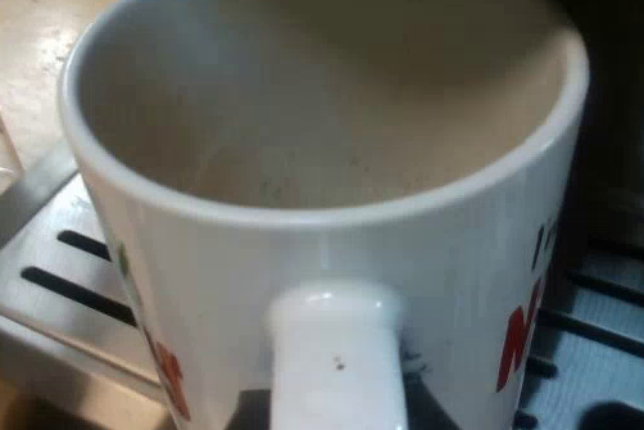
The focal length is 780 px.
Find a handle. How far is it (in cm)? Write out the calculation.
Pixel: (336, 403)
Opposite edges: (270, 419), (407, 419)
Size in the image = 407 - 270 = 137 px
Actual size: about 1.6 cm
Distance from the camera = focal length * actual size / size in the image = 780 * 1.6 / 137 = 9.1 cm
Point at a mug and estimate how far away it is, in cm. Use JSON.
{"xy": [321, 134], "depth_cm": 17.2}
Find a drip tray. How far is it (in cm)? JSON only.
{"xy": [51, 262], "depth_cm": 22.7}
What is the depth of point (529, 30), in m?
0.138
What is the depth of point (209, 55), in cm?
15.2
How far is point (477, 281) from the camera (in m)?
0.113
